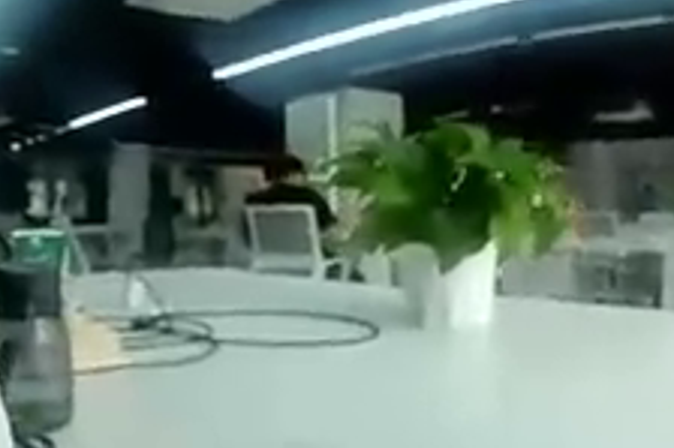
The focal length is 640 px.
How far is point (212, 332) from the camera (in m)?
0.928
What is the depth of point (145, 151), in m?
5.670
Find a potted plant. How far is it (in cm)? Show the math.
Position in the image: (452, 196)
Edge pixels: (391, 256), (531, 148)
Apparent size = √((531 - 391)² + (256 - 148)²) = 177 px
Physical size ≈ 26.3 cm
Depth = focal length · physical size / apparent size = 640 · 26.3 / 177 = 95.1 cm
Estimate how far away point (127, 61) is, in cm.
534.0
